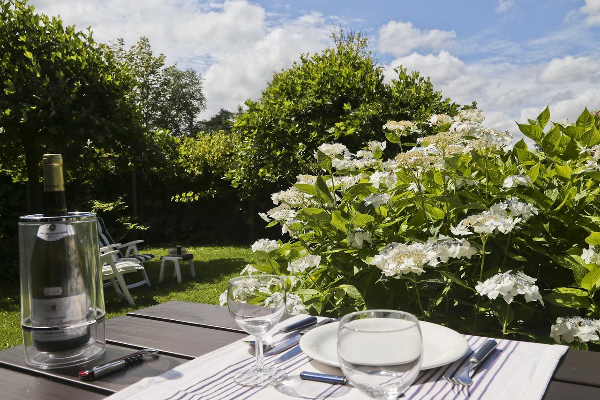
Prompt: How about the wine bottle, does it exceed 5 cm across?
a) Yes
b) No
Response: a)

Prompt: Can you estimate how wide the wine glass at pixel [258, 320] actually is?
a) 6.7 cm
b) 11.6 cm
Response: a)

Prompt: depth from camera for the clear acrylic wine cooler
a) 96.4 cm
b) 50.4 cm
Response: a)

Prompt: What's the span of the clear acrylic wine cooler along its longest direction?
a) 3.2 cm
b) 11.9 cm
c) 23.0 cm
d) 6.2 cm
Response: c)

